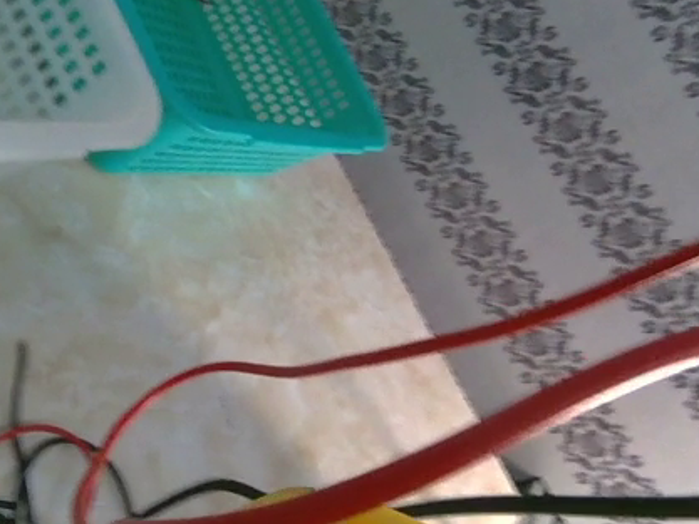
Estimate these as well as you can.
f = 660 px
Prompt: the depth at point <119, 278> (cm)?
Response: 39 cm

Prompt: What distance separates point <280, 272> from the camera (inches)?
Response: 21 in

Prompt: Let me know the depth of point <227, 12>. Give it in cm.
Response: 59 cm

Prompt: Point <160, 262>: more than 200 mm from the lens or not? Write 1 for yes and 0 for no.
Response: 1

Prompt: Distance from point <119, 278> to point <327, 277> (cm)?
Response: 22 cm

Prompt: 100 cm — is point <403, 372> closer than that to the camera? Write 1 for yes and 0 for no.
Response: 1

